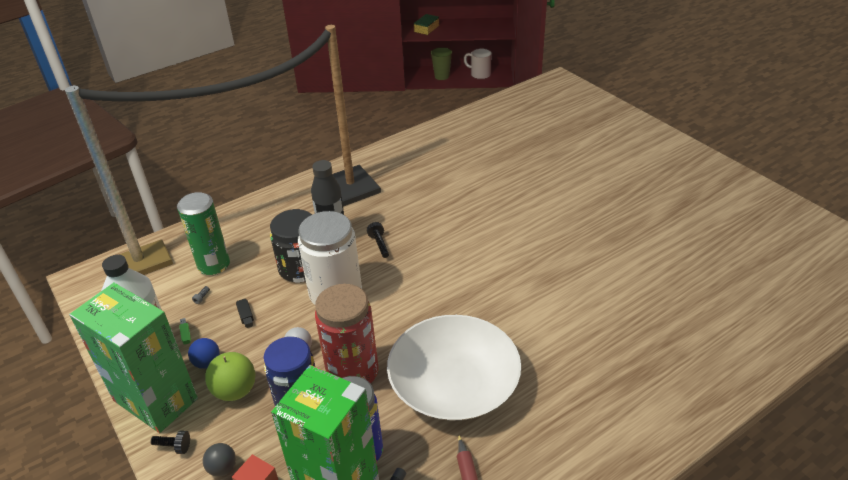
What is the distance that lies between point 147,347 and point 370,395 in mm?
279

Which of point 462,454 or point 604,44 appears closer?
point 462,454

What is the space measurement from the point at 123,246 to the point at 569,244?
2.463 feet

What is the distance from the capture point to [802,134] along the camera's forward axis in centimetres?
258.7

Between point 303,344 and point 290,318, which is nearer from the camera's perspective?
point 303,344

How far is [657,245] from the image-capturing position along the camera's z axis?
1.206 metres

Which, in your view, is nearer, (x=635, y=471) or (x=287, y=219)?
(x=635, y=471)

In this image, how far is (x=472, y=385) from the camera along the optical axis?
3.285 ft

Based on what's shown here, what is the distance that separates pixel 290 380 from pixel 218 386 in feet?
0.401

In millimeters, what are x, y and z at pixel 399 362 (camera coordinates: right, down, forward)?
(-33, 167, 1010)

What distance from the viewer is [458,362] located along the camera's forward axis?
103.2 cm

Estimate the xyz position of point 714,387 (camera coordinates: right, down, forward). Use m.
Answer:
(0.388, 0.197, 0.988)

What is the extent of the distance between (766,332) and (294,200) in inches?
31.54

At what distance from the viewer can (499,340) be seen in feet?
3.365

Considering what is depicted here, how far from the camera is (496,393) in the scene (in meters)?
0.978

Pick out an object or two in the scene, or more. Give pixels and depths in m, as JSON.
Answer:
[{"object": "ball", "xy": [219, 459], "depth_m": 0.892}, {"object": "jar", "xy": [346, 332], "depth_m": 0.925}]

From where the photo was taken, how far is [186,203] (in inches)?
44.05

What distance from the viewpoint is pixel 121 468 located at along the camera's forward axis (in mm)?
1682
